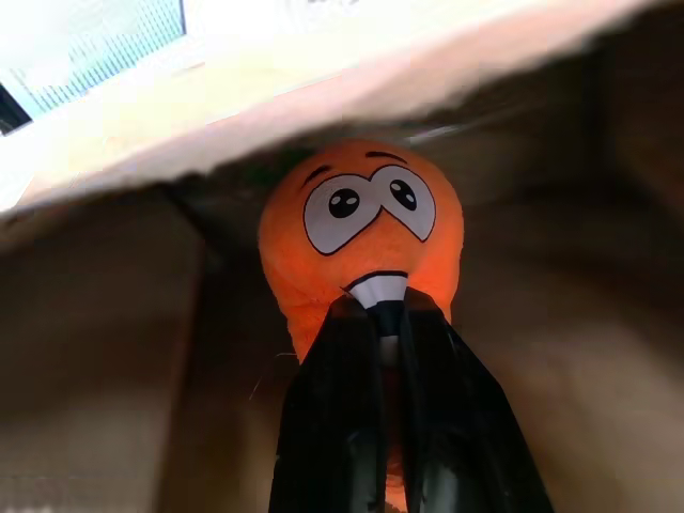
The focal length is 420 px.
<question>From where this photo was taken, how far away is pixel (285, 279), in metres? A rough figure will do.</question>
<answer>0.11 m</answer>
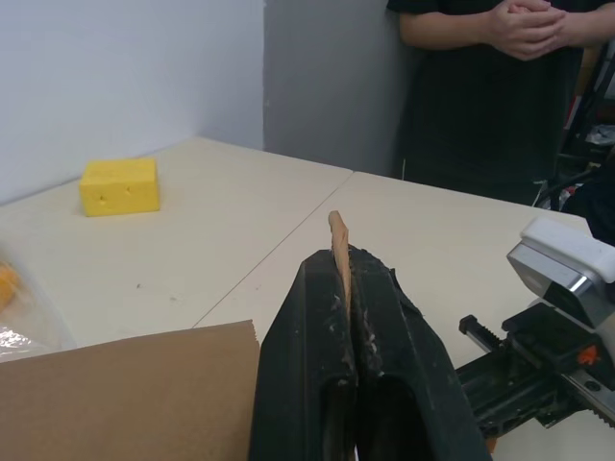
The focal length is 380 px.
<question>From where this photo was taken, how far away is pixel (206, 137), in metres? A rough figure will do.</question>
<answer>0.88 m</answer>
